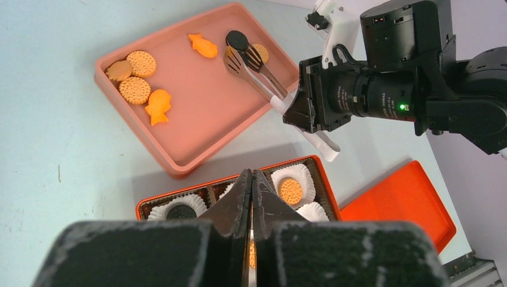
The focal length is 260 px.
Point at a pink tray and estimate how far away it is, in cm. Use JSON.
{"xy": [179, 160], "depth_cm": 42.3}
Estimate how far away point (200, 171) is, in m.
0.44
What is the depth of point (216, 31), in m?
0.53
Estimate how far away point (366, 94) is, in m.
0.29
